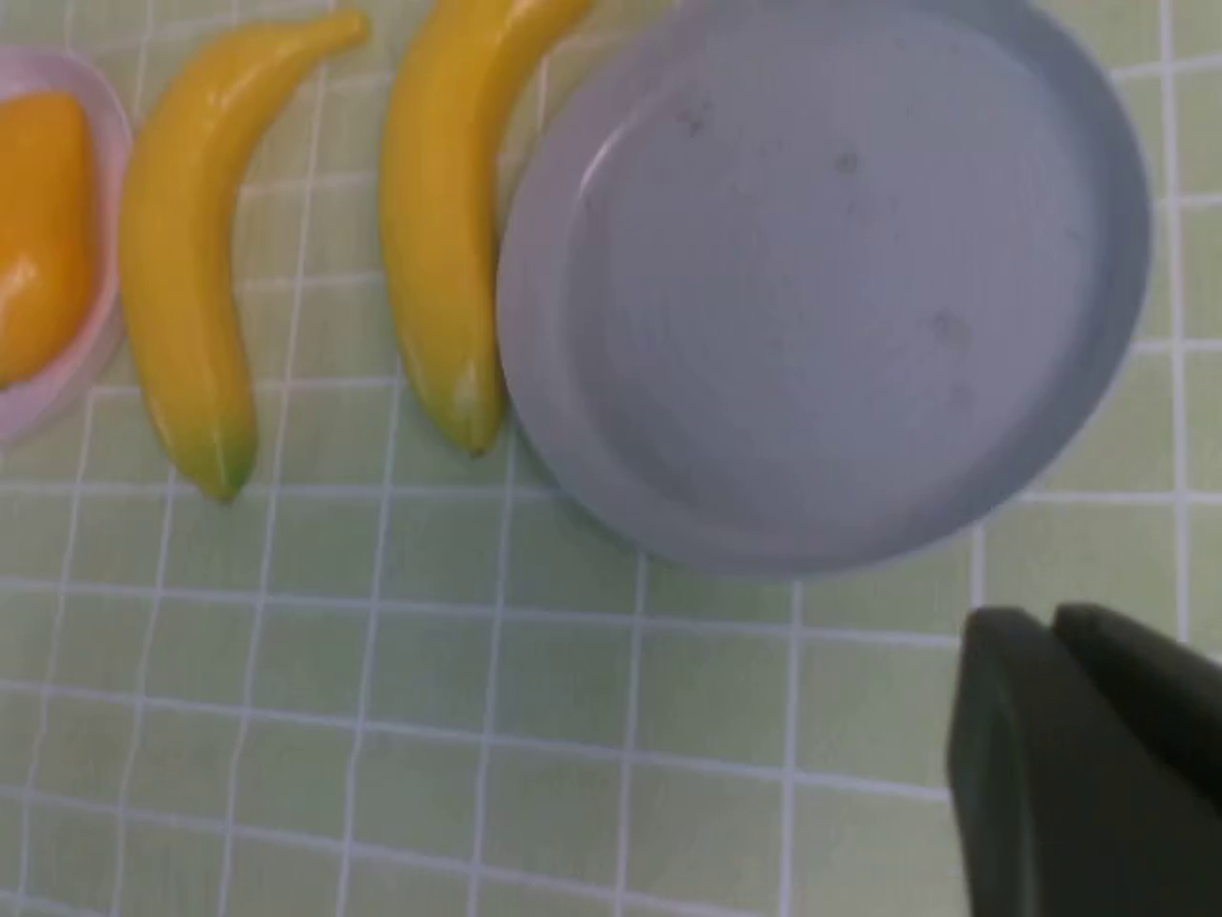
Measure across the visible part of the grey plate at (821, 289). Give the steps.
True span ≈ 19.1 cm
Opposite edges: (499, 288), (1146, 288)
Apparent span = 1146 - 499 = 647 px
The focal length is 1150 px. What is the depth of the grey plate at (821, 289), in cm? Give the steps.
Distance from the camera = focal length * true span / apparent span = 1150 * 19.1 / 647 = 33.9 cm
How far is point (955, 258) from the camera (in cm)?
33.7
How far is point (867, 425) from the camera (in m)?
0.337
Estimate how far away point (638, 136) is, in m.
0.392
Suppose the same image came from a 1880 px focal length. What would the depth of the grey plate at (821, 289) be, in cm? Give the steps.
Distance from the camera = focal length * true span / apparent span = 1880 * 19.1 / 647 = 55.5 cm
